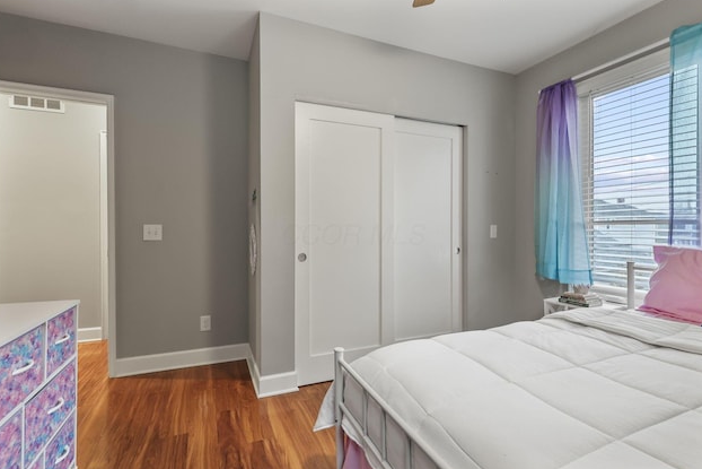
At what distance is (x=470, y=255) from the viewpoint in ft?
10.1

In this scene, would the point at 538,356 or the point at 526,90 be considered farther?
the point at 526,90

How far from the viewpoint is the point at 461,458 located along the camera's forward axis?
768 mm

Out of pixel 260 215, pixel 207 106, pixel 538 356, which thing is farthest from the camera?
pixel 207 106

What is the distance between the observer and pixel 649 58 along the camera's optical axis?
2.27m

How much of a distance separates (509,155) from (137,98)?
327 centimetres

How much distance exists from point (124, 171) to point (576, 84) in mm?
3649

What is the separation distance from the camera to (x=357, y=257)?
2.63m

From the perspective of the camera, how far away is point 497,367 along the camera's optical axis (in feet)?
3.68

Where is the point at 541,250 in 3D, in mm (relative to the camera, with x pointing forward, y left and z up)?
(2920, -1658, -137)

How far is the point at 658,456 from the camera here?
0.69m

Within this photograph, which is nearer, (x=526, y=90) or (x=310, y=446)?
(x=310, y=446)

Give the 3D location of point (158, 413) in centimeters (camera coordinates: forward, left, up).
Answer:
(205, 116, -108)

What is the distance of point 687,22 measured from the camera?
2.06 metres

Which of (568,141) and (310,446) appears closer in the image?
(310,446)

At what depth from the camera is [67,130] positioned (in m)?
3.21

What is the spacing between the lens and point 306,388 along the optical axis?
241 centimetres

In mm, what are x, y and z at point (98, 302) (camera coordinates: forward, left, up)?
(3316, 2467, -662)

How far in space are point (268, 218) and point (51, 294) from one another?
247 centimetres

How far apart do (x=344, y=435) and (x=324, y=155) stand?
1.81 meters

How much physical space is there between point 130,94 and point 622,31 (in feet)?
12.0

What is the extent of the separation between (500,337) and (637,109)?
7.01 feet

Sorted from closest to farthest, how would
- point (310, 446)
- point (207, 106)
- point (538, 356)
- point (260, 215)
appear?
point (538, 356) → point (310, 446) → point (260, 215) → point (207, 106)
